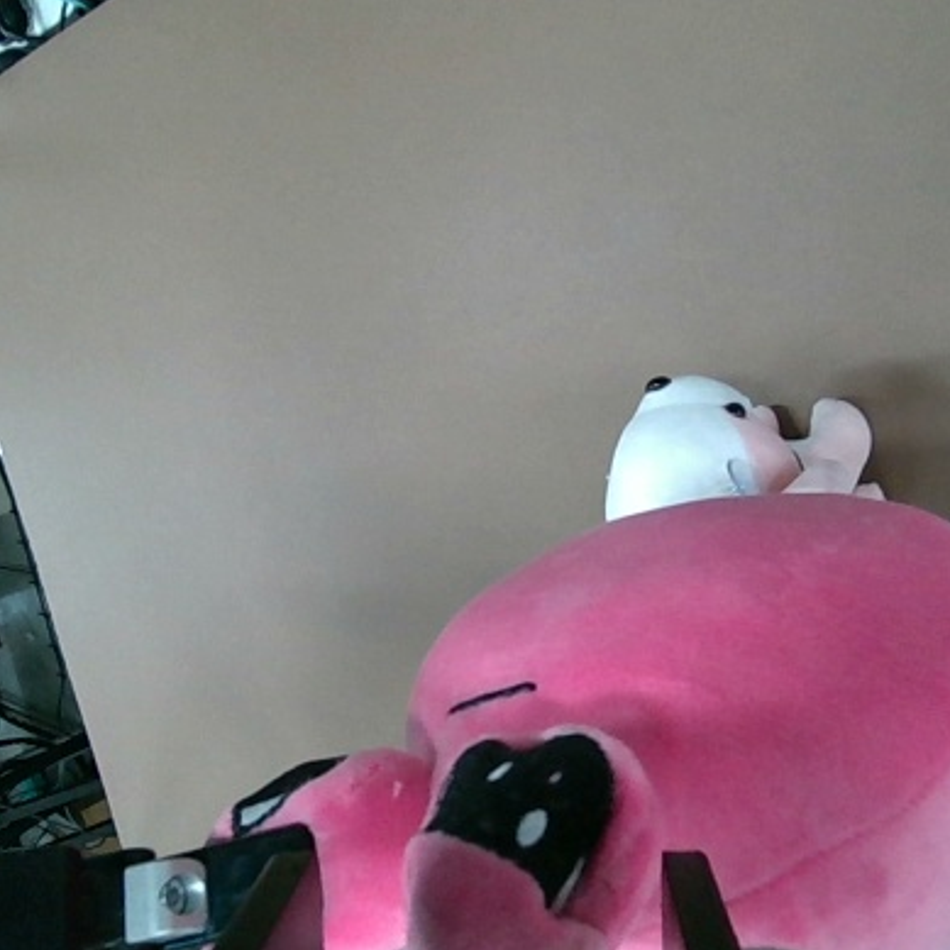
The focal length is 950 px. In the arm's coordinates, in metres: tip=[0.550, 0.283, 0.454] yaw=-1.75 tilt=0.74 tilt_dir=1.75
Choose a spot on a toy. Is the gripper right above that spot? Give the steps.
Toy: pixel (787, 692)
Spot straight below the gripper: (488, 892)
Gap right in the image ≈ 0.016 m
Gap up in the image ≈ 0.011 m
Image right, in the arm's axes = (cos(yaw), sin(yaw)) = (cos(-1.75), sin(-1.75)) = (-0.178, -0.984)
Image up, in the arm's axes = (-sin(yaw), cos(yaw)) = (0.984, -0.178)
Move = gap right · image right + gap up · image up = 0.016 · (-0.178, -0.984) + 0.011 · (0.984, -0.178) = (0.008, -0.018) m
New position = tip + move = (0.550, 0.283) + (0.008, -0.018) = (0.558, 0.265) m
Distance to move = √(0.008² + (-0.018)²) = 0.01970 m
Lined up (within 0.02 m)? 0.01970 < 0.02, so yes
